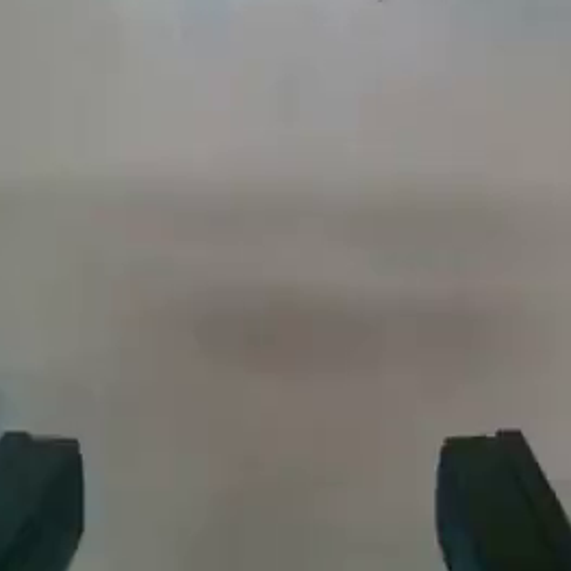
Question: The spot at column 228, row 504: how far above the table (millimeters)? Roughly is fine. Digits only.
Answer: 0

